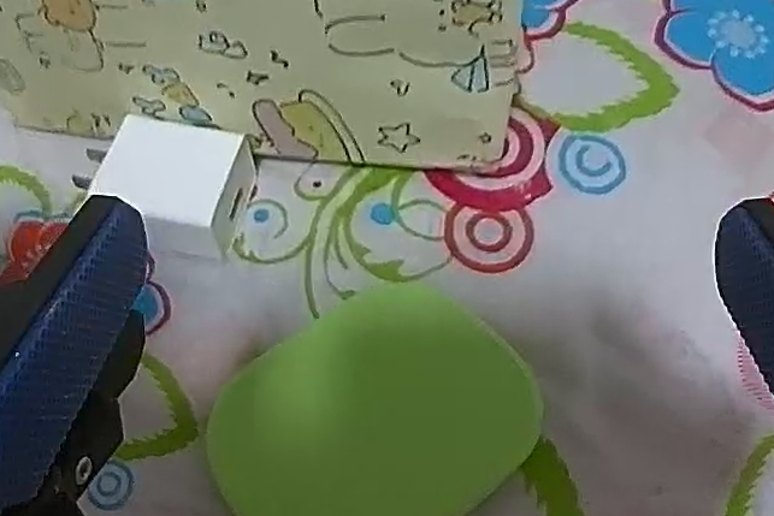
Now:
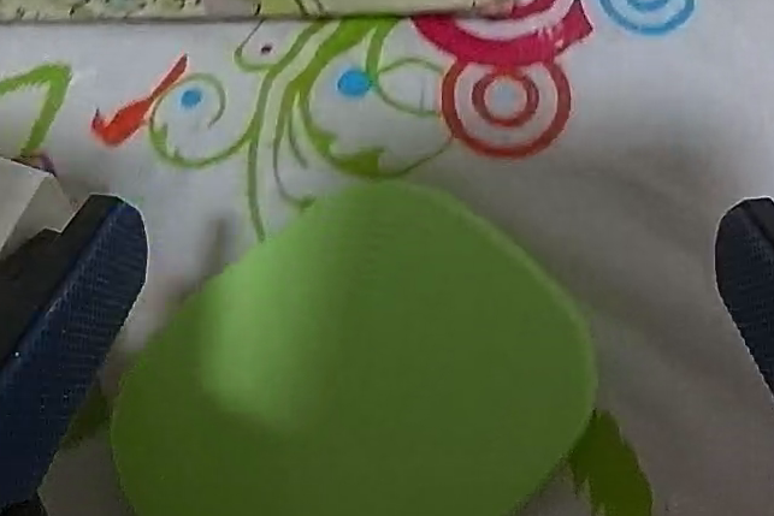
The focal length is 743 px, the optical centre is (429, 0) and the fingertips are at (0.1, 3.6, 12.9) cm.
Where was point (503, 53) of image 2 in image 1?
[489, 201]
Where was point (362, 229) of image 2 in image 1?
[386, 314]
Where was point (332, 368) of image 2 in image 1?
[364, 403]
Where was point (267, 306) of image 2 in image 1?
[318, 361]
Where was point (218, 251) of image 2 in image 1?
[283, 323]
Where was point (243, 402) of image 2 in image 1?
[301, 423]
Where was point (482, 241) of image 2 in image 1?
[469, 326]
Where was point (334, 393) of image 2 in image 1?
[364, 419]
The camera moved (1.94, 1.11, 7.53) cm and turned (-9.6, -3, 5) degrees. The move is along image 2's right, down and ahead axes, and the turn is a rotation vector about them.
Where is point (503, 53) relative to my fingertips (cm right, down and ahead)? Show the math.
Match in image 1: (489, 201)
Lens distortion: small
Without the rotation = (489, 201) rotated by (9.6, 3, -5) degrees = (538, 66)
Shift in x = 538 - 503 = 35 px
Pixels from centre = 538 - 429 = 109 px
Depth = (focal length * move right - pixels from centre * move ahead) / shift = (743 * 1.94 - 109 * 7.53) / 35 = (1441.42 - 820.77) / 35 = 620.65 / 35 = 17.7 cm
Right of the camera = (x - centre x) * depth / focal length = (503 - 429) * 17.7 / 743 = 1.8 cm
Down from the camera = (y - centre y) * depth / focal length = (53 - 0) * 17.7 / 743 = 1.3 cm
From the fingertips = (right, down, depth) - fingertips = (1.8, 1.3, 17.7) - (0.1, 3.6, 12.9) = (1.7, -2.3, 4.8) cm
Between the fingers? no
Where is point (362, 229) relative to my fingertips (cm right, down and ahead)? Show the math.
Match in image 1: (386, 314)
Lens distortion: large, but it mostly cancels out here
Without the rotation = (386, 314) rotated by (9.6, 3, -5) degrees = (447, 176)
Shift in x = 447 - 362 = 85 px
Pixels from centre = 447 - 429 = 18 px
Depth = (focal length * move right - pixels from centre * move ahead) / shift = (743 * 1.94 - 18 * 7.53) / 85 = (1441.42 - 135.54) / 85 = 1305.88 / 85 = 15.4 cm
Right of the camera: about -1.4 cm
Down from the camera: about 4.9 cm
From the fingertips = (right, down, depth) - fingertips = (-1.4, 4.9, 15.4) - (0.1, 3.6, 12.9) = (-1.5, 1.3, 2.5) cm
Between the fingers? no
